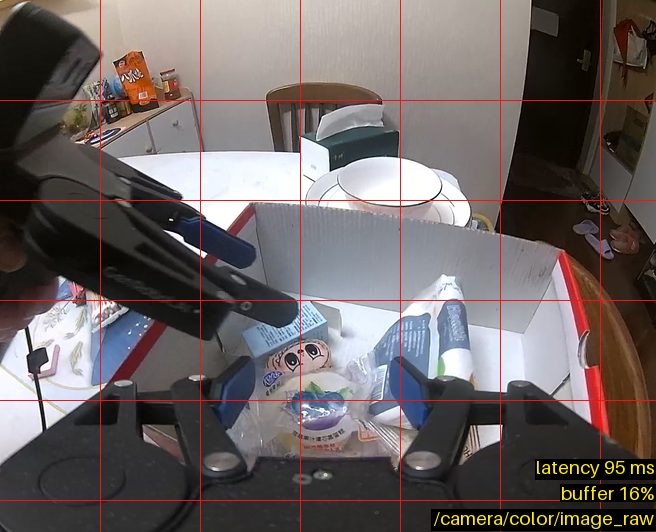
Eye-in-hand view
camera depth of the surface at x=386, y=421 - 21 cm
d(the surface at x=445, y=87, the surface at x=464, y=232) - 104 cm
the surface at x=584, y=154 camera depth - 221 cm
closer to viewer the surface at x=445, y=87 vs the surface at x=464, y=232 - the surface at x=464, y=232
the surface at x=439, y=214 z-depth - 40 cm
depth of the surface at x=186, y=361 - 23 cm
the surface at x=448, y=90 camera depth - 105 cm
